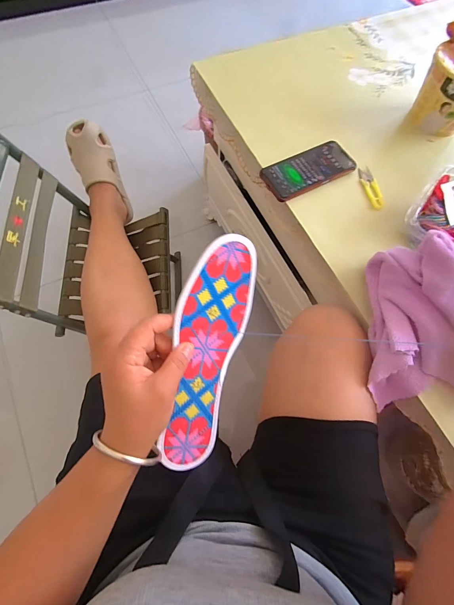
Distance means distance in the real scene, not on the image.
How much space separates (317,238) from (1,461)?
1530 millimetres

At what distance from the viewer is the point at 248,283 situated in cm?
33.2

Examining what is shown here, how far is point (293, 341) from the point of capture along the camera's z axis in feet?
1.449

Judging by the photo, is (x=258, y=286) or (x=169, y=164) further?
(x=169, y=164)

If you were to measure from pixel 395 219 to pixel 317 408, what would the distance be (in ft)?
1.116

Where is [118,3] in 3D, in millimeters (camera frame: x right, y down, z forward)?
(-614, -1691, 1703)

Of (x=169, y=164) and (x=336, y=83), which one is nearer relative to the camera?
(x=336, y=83)

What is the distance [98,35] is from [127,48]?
160 mm

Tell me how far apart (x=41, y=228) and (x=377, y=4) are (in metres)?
2.260

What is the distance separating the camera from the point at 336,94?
2.012 ft

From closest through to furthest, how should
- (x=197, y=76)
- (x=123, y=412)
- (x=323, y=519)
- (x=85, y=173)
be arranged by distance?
(x=123, y=412), (x=323, y=519), (x=197, y=76), (x=85, y=173)

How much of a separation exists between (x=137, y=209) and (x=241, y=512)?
0.944m

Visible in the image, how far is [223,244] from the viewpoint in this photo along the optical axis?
0.990 feet

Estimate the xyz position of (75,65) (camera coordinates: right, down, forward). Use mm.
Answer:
(-730, -1141, 1453)

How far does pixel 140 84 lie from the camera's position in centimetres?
140.9

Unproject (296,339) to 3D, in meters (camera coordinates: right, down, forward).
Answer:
(0.101, 0.054, 0.441)

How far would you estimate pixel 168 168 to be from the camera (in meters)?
1.168

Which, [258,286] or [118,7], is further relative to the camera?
[118,7]

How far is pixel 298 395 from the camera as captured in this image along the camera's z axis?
16.29 inches

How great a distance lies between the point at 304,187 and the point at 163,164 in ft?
2.717

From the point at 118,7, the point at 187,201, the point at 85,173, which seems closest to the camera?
the point at 85,173

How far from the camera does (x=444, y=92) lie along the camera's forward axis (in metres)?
0.527

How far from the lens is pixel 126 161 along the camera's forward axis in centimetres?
115.8
